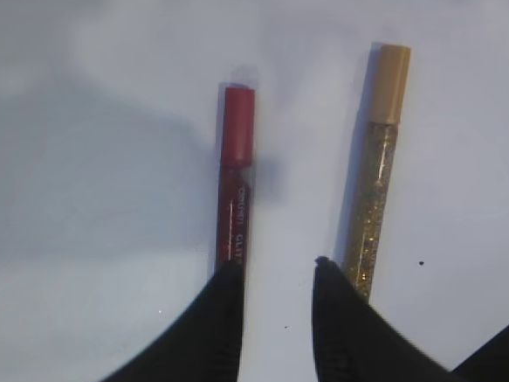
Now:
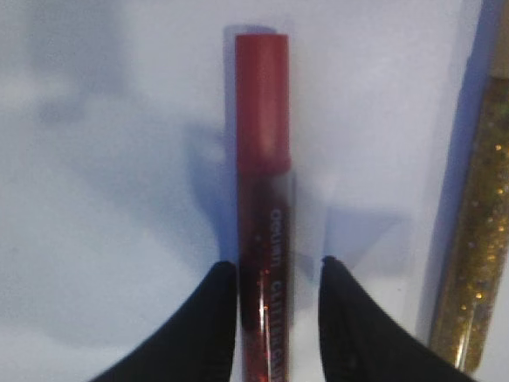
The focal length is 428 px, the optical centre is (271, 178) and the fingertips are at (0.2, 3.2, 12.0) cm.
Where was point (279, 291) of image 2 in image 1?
[241, 241]
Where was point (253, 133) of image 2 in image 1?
[232, 144]
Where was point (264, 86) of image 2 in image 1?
[240, 117]
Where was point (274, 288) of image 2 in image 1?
[238, 238]
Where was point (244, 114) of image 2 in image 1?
[227, 132]
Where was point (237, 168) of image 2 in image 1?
[220, 162]
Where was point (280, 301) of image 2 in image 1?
[242, 247]
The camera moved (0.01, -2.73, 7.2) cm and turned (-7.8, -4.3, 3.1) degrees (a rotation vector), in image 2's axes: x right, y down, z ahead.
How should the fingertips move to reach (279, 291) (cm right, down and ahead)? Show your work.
Match in image 1: (241, 241)
Lens distortion: small
Corrected for the turn = (241, 241) rotated by (7.8, 4.3, -3.1) degrees = (275, 183)
Parallax in y = 183 - 291 = -108 px
Pixels from centre = 183 - 178 = 5 px
Depth = (focal length · move down - pixels from centre · move ahead) / parallax = (428 · (-2.73) - 5 · 7.2) / (-108) = (-1168.44 - 36) / (-108) = -1204.44 / (-108) = 11.2 cm
Right of the camera = (x - centre x) · depth / focal length = (279 - 271) · 11.2 / 428 = 0.2 cm
Down from the camera = (y - centre y) · depth / focal length = (291 - 178) · 11.2 / 428 = 3.0 cm
From the fingertips = (right, down, depth) - fingertips = (0.2, 3.0, 11.2) - (0.2, 3.2, 12.0) = (0.0, -0.2, -0.8) cm
Between the fingers? yes
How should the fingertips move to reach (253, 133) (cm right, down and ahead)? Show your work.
Match in image 1: (232, 144)
Lens distortion: small
Corrected for the turn = (232, 144) rotated by (7.8, 4.3, -3.1) degrees = (260, 86)
Parallax in y = 86 - 133 = -47 px
Pixels from centre = 86 - 178 = -92 px
Depth = (focal length · move down - pixels from centre · move ahead) / parallax = (428 · (-2.73) - (-92) · 7.2) / (-47) = (-1168.44 - (-662.4)) / (-47) = -506.04 / (-47) = 10.8 cm
Right of the camera = (x - centre x) · depth / focal length = (253 - 271) · 10.8 / 428 = -0.5 cm
Down from the camera = (y - centre y) · depth / focal length = (133 - 178) · 10.8 / 428 = -1.1 cm
From the fingertips = (right, down, depth) - fingertips = (-0.5, -1.1, 10.8) - (0.2, 3.2, 12.0) = (-0.7, -4.3, -1.2) cm
Between the fingers? no
